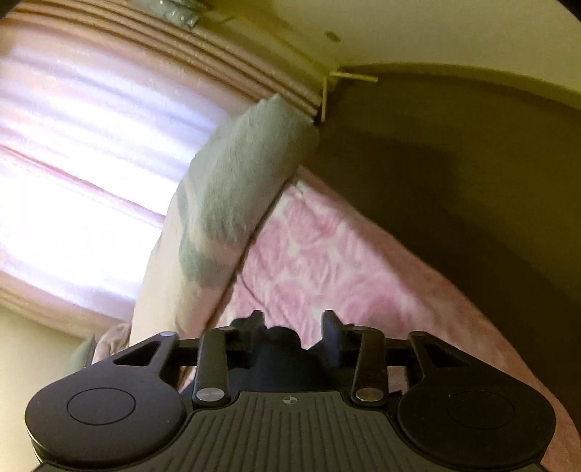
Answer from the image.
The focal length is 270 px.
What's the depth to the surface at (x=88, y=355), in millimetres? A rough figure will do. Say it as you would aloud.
one thousand sixty-nine millimetres
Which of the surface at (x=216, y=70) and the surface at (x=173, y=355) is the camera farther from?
the surface at (x=216, y=70)
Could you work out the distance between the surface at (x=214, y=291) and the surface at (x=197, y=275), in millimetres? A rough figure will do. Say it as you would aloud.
forty-nine millimetres
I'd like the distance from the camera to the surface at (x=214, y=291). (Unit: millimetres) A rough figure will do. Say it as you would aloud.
five hundred thirty-seven millimetres
